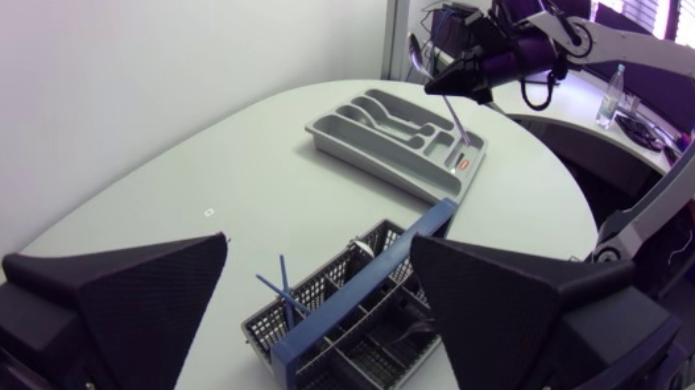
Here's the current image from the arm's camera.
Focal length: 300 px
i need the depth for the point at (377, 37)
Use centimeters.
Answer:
123.1 cm
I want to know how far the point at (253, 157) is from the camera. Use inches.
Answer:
25.2 in
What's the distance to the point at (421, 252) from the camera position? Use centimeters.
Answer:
10.3 cm
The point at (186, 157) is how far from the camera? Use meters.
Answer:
0.626 m
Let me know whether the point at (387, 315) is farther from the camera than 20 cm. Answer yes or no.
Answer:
yes
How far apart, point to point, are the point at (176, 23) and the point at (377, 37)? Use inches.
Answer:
37.6 in
